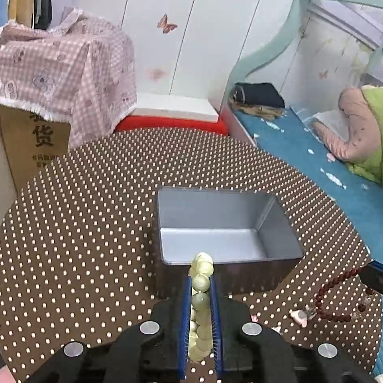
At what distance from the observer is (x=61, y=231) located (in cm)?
27.3

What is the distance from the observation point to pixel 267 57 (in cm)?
150.5

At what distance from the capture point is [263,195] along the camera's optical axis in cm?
29.1

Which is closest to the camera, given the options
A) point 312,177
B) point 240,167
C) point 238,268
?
point 238,268

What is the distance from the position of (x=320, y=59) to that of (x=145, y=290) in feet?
6.575

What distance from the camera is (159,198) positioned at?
26.7 cm

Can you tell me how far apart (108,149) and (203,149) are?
181 mm

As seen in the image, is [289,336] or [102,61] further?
[102,61]

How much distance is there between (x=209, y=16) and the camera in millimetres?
1304

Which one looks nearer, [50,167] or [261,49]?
[50,167]

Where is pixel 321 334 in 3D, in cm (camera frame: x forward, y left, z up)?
(22.5, -15.3, -16.5)

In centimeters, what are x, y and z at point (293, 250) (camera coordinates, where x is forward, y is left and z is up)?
(24.5, -11.0, -6.2)

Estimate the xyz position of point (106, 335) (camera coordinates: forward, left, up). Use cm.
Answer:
(19.3, 8.2, -13.2)

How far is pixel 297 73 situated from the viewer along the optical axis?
5.279 feet

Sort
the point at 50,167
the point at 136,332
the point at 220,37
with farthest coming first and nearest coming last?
the point at 220,37 → the point at 50,167 → the point at 136,332

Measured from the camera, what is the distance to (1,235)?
0.800ft

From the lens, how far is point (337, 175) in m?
1.186

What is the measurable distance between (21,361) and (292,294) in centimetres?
31.1

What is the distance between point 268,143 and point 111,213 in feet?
3.627

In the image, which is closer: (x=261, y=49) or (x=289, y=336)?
(x=289, y=336)

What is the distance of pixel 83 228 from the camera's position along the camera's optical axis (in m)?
0.283

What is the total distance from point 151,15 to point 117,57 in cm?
48.2

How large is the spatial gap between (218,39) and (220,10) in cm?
21.9
